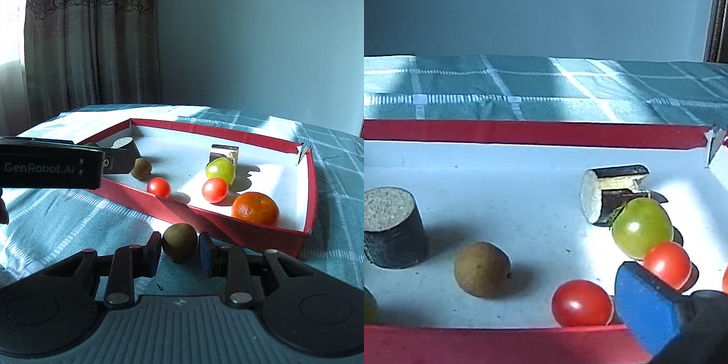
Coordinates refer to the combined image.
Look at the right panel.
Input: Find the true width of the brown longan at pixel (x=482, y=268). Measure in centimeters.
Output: 2.7
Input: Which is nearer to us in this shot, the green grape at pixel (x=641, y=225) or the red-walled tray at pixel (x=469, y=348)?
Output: red-walled tray
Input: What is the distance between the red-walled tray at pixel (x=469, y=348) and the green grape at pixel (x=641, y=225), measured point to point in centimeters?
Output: 12.2
